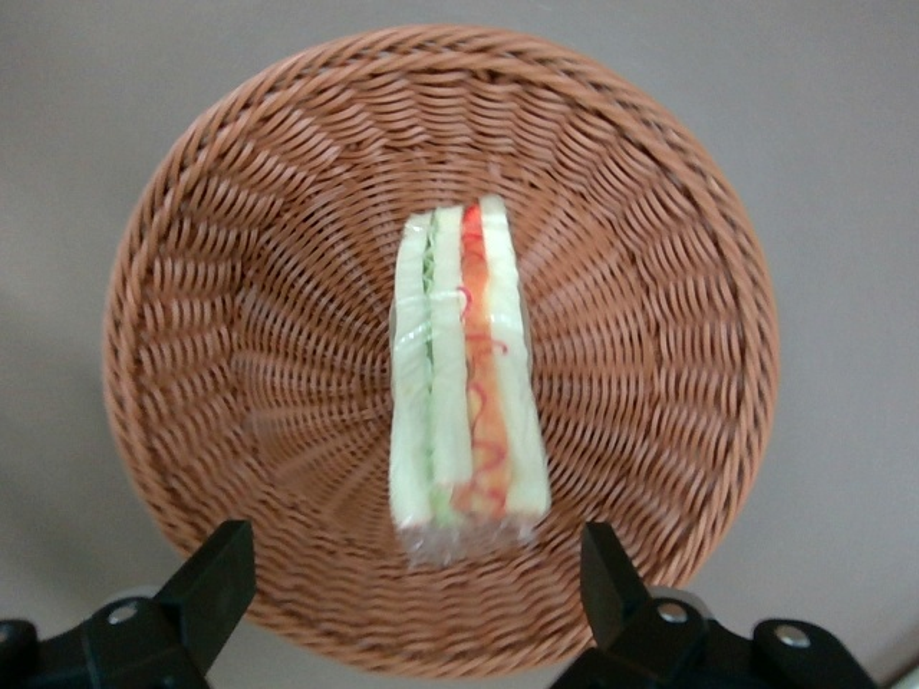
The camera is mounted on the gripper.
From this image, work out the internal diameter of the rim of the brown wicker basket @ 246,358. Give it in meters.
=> 0.27 metres.
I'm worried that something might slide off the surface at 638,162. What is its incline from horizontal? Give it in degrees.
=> 53°.
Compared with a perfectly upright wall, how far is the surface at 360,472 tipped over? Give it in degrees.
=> 88°.
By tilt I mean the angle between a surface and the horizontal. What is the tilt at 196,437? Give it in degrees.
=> 60°.
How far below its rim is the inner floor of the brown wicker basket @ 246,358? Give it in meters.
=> 0.04 metres.
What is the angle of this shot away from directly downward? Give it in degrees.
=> 12°.
